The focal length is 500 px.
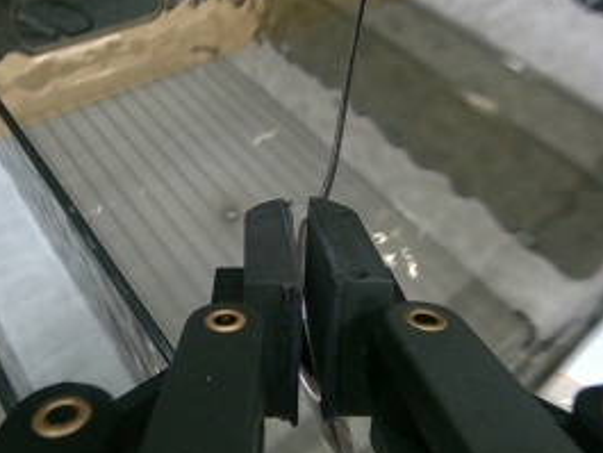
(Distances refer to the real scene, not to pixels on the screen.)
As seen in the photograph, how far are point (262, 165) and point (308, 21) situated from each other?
2.99 inches

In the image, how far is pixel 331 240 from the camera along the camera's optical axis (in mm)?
89

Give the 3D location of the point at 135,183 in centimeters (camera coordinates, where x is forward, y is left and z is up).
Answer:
(23.9, 8.3, 2.2)

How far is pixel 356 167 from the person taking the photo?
26.6 cm

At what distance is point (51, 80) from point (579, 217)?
0.842ft

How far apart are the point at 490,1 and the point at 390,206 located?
20.9 centimetres

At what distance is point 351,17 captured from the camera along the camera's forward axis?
0.227 metres

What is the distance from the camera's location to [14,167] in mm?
199

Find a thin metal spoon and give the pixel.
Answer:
[337,144]

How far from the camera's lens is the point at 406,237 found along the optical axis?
9.61 inches

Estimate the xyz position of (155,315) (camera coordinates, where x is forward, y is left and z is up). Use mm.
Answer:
(199, 60, -36)

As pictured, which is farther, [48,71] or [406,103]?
[48,71]

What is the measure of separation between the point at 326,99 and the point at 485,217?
0.337 feet

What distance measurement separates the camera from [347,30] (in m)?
0.230

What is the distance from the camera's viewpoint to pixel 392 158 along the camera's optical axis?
0.246 meters

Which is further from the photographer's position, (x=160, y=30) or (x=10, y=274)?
(x=160, y=30)

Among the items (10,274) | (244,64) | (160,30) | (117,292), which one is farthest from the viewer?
(244,64)

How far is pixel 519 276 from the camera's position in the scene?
220 mm
